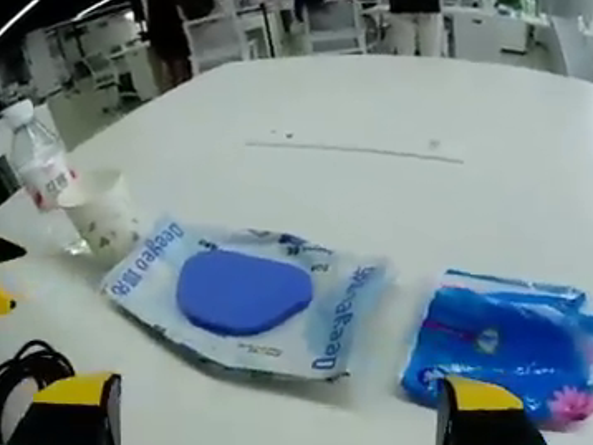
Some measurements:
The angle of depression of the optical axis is 37°.
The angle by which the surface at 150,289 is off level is 9°.
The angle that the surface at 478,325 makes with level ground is 64°.
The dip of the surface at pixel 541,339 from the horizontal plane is 42°.
